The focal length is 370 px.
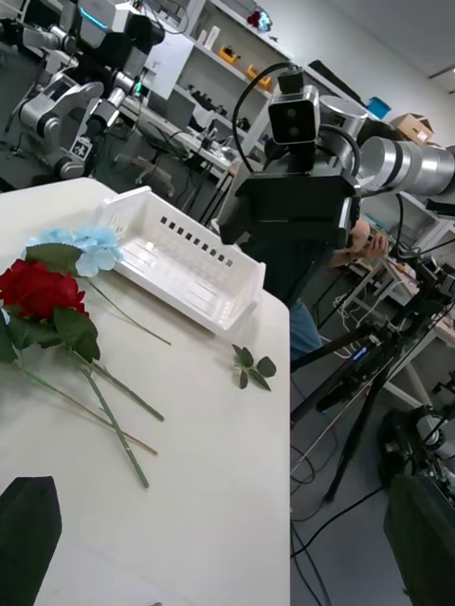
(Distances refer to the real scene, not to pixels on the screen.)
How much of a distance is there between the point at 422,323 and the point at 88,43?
2.071 m

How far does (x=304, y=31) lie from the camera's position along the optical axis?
4.511m

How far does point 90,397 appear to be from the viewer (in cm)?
49.6

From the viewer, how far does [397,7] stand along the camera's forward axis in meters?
4.277

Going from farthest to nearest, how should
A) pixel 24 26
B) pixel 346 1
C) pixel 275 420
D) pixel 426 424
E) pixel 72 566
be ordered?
pixel 346 1, pixel 426 424, pixel 24 26, pixel 275 420, pixel 72 566

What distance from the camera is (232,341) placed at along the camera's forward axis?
819 mm

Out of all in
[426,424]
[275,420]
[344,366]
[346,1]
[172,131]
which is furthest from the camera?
[346,1]

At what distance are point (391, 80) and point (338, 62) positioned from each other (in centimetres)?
70.7

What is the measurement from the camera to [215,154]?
286.3 centimetres

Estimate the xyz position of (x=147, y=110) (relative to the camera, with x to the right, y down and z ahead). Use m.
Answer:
(-0.603, -1.495, 2.855)

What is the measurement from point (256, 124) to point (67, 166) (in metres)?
3.259

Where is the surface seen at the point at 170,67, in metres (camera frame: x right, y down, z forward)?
(-0.402, -1.720, 2.683)

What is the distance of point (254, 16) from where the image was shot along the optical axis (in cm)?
449.8

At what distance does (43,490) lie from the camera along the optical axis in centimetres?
9.5

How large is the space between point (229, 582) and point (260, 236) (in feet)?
1.258

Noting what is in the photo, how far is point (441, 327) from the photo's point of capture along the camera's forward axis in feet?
8.241

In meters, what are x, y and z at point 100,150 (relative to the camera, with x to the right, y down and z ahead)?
(-0.707, -0.873, 2.101)

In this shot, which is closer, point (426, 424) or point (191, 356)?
point (191, 356)

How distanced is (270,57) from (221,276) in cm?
473.0

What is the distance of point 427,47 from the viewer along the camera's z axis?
14.447 ft

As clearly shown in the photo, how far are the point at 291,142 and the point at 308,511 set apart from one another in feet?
5.486

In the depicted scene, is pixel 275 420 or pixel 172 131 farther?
pixel 172 131

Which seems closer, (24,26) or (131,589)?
(131,589)
